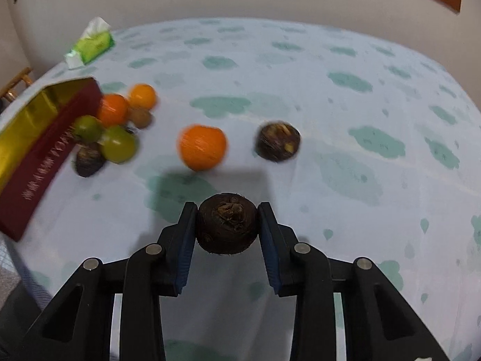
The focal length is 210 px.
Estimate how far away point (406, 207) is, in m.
0.129
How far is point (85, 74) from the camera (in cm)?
39.6
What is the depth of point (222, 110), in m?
0.231
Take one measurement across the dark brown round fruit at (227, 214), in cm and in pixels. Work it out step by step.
Actual size ≈ 3.5 cm
Endpoints: (227, 192), (227, 254)
Size in pixels = 254 − 192 = 62 px
